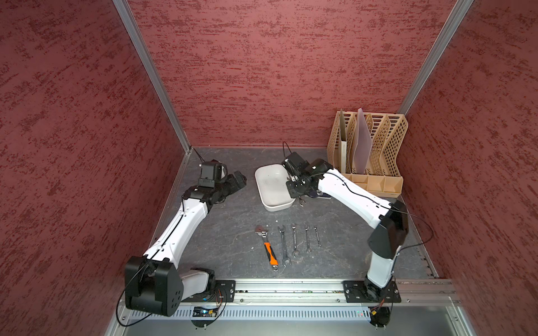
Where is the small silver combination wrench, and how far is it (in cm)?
(307, 235), 89.4 cm
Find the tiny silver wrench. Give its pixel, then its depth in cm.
(319, 243), 87.5 cm
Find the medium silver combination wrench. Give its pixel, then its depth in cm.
(296, 253), 84.2 cm
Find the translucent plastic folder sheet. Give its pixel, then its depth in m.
(362, 150), 1.021 m
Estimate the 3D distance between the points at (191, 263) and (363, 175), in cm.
87.6
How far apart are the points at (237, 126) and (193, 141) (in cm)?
30.6
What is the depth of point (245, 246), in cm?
86.0
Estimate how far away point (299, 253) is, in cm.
84.5
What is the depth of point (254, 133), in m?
1.185
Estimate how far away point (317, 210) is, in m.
0.980
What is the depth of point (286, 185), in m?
0.753
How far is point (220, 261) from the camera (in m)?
0.823
